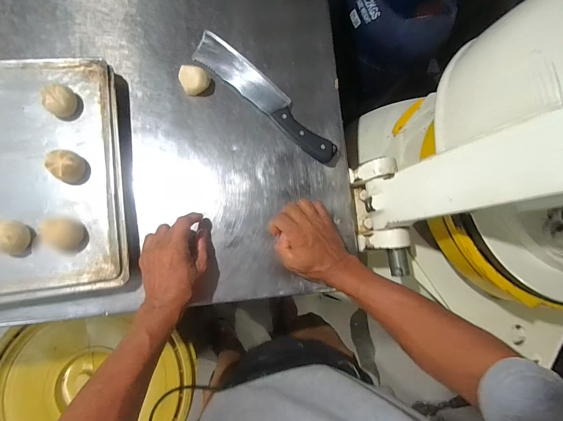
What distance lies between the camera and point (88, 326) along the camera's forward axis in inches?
27.75

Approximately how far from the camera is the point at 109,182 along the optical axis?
438 mm

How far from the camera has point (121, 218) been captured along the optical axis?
0.435 metres

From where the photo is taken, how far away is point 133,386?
33.0 centimetres

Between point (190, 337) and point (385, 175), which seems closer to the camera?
point (385, 175)

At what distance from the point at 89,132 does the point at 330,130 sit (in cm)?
38.0

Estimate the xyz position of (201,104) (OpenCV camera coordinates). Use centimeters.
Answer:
(-13.3, -17.8, 50.9)

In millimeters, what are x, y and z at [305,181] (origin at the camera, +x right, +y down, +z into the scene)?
(41, -49, 514)

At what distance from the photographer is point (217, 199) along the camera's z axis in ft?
1.596

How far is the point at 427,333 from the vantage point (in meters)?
0.346

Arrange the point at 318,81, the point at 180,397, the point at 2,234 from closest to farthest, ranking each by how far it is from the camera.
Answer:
the point at 2,234 → the point at 318,81 → the point at 180,397

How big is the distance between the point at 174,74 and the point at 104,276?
33.7 centimetres

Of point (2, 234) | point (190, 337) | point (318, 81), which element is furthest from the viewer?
point (190, 337)

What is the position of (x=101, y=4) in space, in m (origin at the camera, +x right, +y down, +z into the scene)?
(-0.299, -0.341, 0.503)

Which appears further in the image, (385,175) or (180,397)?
(180,397)

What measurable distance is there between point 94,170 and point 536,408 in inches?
21.45

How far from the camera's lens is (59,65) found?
1.454 ft

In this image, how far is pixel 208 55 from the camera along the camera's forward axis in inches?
20.65

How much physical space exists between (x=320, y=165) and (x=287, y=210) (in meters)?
0.115

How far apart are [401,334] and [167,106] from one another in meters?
0.475

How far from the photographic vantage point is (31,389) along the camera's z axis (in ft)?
2.181

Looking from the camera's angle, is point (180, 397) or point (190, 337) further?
point (190, 337)

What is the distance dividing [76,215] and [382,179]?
45.1 cm
